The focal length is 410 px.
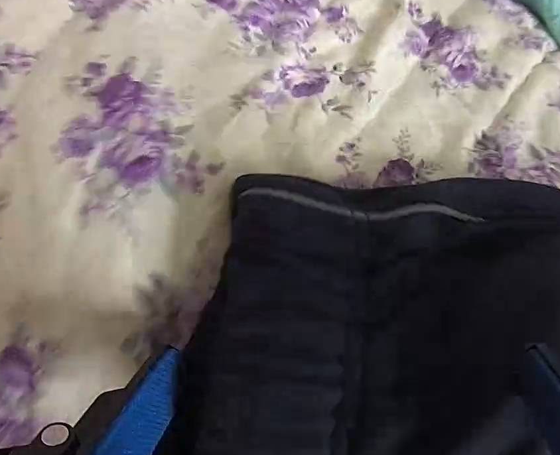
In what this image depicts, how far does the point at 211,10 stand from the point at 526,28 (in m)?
0.20

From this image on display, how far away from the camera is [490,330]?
4.37 inches

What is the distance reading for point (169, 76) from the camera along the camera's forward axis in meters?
0.14

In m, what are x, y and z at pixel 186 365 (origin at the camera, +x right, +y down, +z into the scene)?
(-0.029, 0.040, 0.113)

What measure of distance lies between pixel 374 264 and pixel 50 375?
108 millimetres

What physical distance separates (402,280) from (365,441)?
0.05m

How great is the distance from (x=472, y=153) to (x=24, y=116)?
18.4 cm

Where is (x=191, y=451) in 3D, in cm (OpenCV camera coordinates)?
(-2.7, 6.1, 10.0)

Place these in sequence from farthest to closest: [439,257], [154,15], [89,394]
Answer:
1. [154,15]
2. [439,257]
3. [89,394]

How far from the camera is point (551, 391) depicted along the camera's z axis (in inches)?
3.07

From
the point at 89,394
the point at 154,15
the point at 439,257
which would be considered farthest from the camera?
the point at 154,15

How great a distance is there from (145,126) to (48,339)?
0.252 ft

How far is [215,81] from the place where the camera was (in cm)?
14.7

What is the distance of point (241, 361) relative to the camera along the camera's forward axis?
0.349 feet

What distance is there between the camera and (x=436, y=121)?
164 mm

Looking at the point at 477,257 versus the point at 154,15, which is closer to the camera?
the point at 477,257

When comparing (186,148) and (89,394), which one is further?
(186,148)

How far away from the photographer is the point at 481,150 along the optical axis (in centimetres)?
16.5

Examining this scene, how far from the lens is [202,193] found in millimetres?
134

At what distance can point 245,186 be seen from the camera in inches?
5.11

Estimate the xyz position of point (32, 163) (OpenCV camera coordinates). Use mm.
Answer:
(-87, -22, 122)

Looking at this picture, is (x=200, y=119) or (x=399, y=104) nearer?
(x=200, y=119)

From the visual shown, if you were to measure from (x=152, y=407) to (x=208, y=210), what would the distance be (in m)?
0.07
